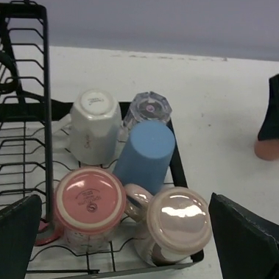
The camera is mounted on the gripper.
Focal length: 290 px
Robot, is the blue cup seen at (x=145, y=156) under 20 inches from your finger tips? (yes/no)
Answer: Yes.
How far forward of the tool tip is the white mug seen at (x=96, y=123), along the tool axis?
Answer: About 9.1 inches.
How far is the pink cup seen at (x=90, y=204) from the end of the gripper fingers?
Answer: About 7.5 inches.
